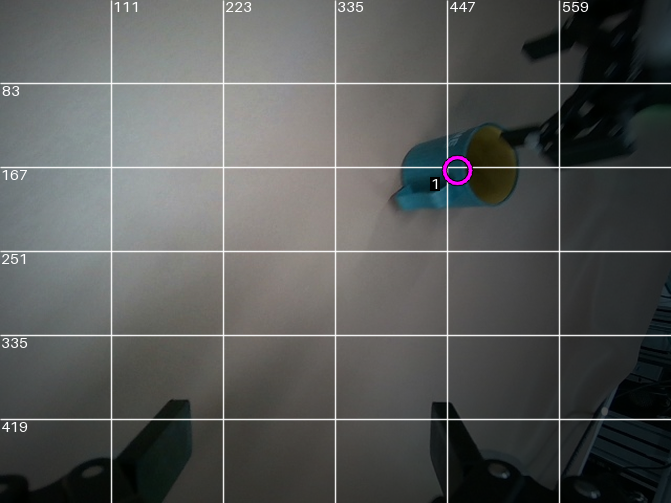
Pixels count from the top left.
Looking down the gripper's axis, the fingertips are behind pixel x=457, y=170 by 8.9 inches.
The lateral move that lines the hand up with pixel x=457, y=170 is 4.8 inches right.
